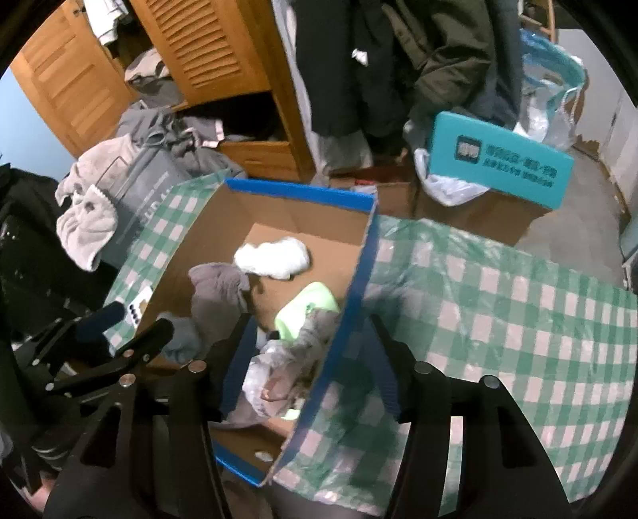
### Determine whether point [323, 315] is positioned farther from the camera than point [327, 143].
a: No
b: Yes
a: No

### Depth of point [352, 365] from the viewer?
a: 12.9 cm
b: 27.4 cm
b: 27.4 cm

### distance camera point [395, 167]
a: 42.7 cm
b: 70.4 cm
b: 70.4 cm

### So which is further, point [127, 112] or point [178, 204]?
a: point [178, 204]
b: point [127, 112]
b: point [127, 112]

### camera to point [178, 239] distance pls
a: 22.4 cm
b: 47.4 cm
b: 47.4 cm

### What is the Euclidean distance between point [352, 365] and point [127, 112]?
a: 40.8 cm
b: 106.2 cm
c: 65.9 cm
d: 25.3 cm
b: 106.2 cm

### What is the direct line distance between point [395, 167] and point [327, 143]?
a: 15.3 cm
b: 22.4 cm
b: 22.4 cm

